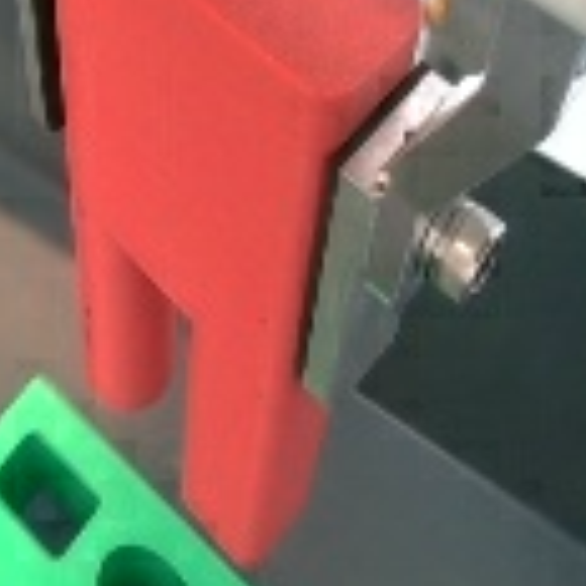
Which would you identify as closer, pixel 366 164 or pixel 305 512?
pixel 366 164

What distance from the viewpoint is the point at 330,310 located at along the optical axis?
123 mm

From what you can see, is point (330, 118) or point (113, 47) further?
point (113, 47)

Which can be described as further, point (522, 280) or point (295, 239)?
point (522, 280)

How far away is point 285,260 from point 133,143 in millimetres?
34

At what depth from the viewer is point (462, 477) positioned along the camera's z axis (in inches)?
19.44

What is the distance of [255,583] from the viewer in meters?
0.44

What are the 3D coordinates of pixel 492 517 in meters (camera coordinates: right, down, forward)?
(0.116, 0.100, 0.483)

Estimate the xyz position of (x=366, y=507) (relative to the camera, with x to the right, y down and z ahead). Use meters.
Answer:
(0.042, 0.095, 0.473)

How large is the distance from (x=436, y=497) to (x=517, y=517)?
47 mm

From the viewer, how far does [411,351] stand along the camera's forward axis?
0.48 meters

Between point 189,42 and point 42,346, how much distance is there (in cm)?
40.8

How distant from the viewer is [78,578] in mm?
374

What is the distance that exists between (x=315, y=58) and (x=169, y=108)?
2.8cm

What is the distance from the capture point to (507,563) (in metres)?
0.47

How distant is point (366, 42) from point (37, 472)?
367 mm

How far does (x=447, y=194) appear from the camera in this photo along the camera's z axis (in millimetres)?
108

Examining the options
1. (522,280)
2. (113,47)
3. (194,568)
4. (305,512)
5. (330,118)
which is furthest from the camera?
(305,512)

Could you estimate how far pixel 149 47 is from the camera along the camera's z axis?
4.78 inches

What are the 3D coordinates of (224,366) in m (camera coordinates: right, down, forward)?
(-0.013, 0.010, 0.146)

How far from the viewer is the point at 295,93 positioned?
10.6 centimetres

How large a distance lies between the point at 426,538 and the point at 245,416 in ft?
1.13

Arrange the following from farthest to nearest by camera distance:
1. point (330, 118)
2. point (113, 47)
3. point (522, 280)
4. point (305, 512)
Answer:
point (305, 512)
point (522, 280)
point (113, 47)
point (330, 118)
